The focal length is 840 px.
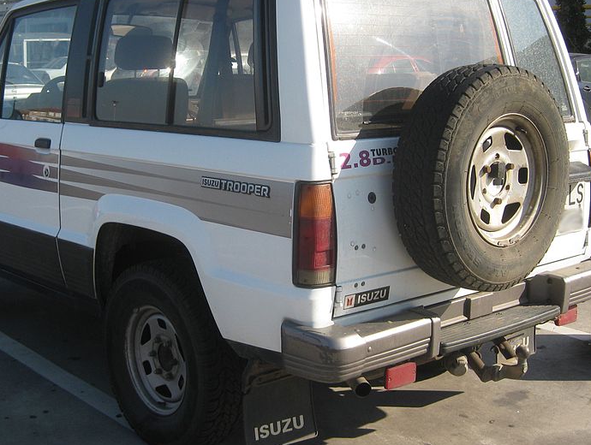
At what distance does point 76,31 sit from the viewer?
4434mm

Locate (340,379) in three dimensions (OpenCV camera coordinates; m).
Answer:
(0.17, 0.59, 3.19)

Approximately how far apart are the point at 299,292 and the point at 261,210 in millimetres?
360

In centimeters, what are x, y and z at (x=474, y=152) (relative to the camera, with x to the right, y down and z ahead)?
(72, -28, 342)

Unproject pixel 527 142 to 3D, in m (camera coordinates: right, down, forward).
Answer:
(1.00, -0.35, 3.68)

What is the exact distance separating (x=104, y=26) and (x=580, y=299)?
108 inches

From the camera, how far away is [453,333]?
11.9 feet

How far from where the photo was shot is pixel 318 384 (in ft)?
16.0

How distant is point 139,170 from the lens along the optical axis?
12.7ft

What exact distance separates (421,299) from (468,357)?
0.43 meters

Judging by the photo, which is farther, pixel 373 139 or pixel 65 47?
pixel 65 47

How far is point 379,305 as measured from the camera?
3489 millimetres

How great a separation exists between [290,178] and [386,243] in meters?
0.51

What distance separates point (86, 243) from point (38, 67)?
4.00 ft

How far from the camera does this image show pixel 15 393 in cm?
466

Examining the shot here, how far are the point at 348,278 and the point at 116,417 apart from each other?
5.69 ft

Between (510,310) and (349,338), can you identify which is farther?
(510,310)

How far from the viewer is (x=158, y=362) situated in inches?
157

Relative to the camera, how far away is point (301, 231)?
10.6ft

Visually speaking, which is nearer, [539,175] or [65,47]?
[539,175]

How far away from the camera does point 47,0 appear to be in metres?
4.69
